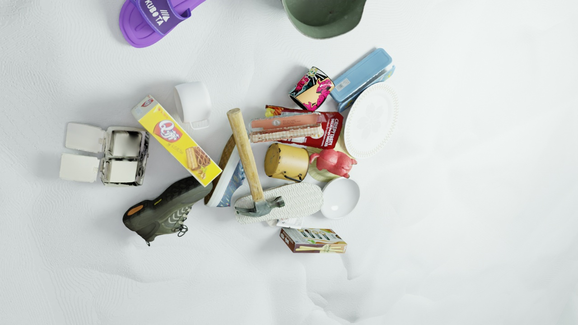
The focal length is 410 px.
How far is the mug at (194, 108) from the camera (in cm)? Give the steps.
Edge pixels: (193, 81), (193, 129)
Physical span across the line of sight: about 11.3 cm
Span in the image = 129 - 81 = 48 px
Distance = focal length * physical span / span in the image = 410 * 11.3 / 48 = 96.5 cm
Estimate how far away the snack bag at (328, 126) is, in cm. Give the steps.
Edge pixels: (265, 116), (342, 124)
Physical span across the line of sight: about 20.6 cm
Span in the image = sqrt((342 - 265)^2 + (124 - 116)^2) = 77 px
Distance = focal length * physical span / span in the image = 410 * 20.6 / 77 = 109.7 cm
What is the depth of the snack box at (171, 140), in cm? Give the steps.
Edge pixels: (139, 102), (213, 180)
Physical span across the line of sight: about 25.7 cm
Span in the image = sqrt((213 - 139)^2 + (180 - 102)^2) = 108 px
Distance = focal length * physical span / span in the image = 410 * 25.7 / 108 = 97.6 cm
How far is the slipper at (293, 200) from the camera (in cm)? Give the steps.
Edge pixels: (235, 207), (323, 196)
Physical span across the line of sight: about 25.5 cm
Span in the image = sqrt((323 - 235)^2 + (207 - 196)^2) = 89 px
Distance = focal length * physical span / span in the image = 410 * 25.5 / 89 = 117.5 cm
